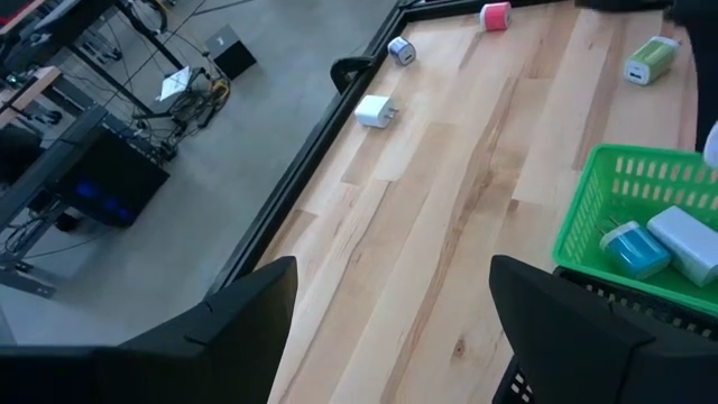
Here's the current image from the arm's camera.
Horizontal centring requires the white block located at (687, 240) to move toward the left.
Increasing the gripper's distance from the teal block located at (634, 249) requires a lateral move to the left.
